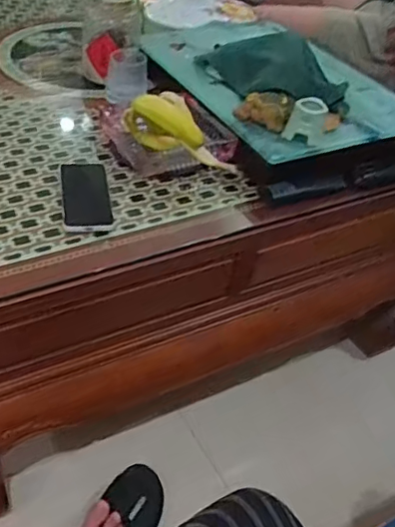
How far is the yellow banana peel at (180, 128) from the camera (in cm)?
89.4
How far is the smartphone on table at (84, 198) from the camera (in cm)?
84.5
